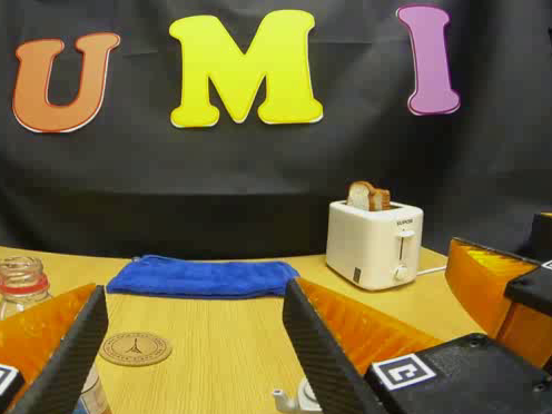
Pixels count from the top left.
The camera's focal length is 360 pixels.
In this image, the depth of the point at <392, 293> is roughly 54 cm.
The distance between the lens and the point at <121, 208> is 67 cm.
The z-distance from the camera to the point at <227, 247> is 73 cm.
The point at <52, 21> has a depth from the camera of 61 cm.
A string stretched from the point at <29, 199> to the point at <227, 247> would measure 45 cm.
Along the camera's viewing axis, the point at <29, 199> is 64 cm out.
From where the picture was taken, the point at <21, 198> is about 64 cm away.
